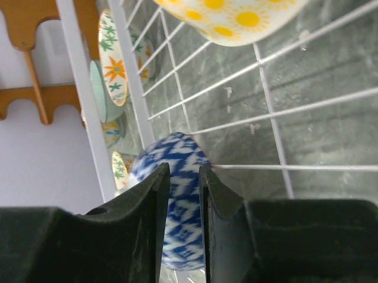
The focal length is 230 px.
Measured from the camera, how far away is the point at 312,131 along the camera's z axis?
0.481 feet

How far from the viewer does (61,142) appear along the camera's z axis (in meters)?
0.894

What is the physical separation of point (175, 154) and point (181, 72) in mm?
137

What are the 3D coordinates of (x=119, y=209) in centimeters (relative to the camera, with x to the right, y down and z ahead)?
(-2.5, 2.3, 7.6)

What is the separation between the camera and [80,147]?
0.921 m

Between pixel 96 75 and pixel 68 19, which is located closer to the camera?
pixel 68 19

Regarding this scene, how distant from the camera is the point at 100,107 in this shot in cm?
45.5

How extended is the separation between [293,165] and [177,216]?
0.288 ft

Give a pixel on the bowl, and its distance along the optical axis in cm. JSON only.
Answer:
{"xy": [174, 152], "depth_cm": 16.3}

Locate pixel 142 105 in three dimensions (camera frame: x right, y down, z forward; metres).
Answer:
(-0.056, -0.038, 0.257)

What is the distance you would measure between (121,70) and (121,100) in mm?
60

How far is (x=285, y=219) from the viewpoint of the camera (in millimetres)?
32

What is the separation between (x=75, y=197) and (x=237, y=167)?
0.846 meters

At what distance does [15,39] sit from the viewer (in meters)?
0.437

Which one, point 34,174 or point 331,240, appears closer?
point 331,240

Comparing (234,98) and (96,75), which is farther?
(96,75)

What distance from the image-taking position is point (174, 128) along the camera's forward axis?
0.313 metres

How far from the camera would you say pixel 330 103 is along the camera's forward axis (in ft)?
0.439
